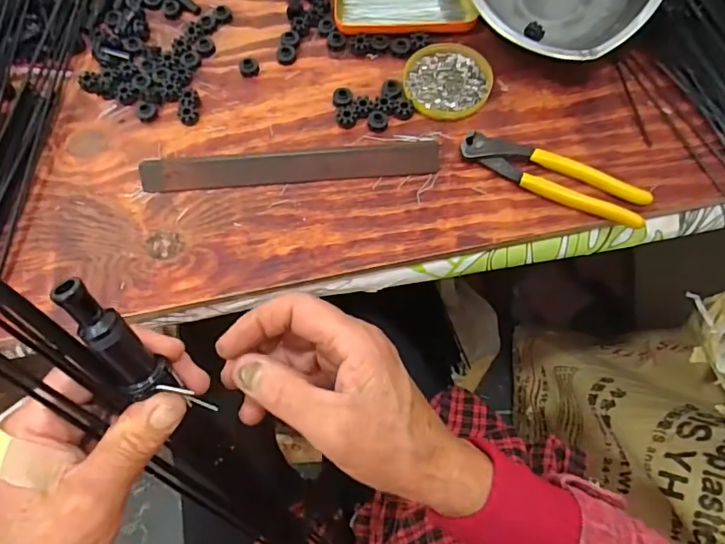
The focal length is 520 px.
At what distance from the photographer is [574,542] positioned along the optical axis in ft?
0.876

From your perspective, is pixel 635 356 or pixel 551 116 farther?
pixel 635 356

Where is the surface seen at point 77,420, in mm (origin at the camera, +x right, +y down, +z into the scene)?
(-135, 70, 244)

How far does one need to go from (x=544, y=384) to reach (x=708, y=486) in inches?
16.16

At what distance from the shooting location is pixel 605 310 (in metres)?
1.146

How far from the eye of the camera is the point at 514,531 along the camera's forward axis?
0.281 metres

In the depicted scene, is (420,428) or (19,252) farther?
(19,252)

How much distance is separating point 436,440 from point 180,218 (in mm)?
312

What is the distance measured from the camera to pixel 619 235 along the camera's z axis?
476 millimetres

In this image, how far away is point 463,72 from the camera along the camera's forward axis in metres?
0.514

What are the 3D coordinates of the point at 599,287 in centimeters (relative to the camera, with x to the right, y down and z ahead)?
(50.8, 3.3, 111.6)

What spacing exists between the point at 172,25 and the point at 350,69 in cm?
20.0

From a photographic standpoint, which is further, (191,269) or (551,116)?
(551,116)

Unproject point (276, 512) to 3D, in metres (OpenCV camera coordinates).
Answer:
(-0.068, 0.192, 0.413)

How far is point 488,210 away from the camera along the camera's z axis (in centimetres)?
45.8

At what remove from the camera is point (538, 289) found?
1156 mm

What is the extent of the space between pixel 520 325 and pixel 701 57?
76.1 centimetres

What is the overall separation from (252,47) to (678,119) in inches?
16.71

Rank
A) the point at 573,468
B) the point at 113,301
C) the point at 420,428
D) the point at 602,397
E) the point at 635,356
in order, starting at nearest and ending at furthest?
the point at 420,428
the point at 113,301
the point at 573,468
the point at 602,397
the point at 635,356

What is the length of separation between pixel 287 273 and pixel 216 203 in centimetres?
9.6

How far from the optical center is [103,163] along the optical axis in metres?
0.487

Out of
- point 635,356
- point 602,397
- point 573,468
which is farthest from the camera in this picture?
point 635,356

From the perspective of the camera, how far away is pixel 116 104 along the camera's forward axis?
20.07 inches
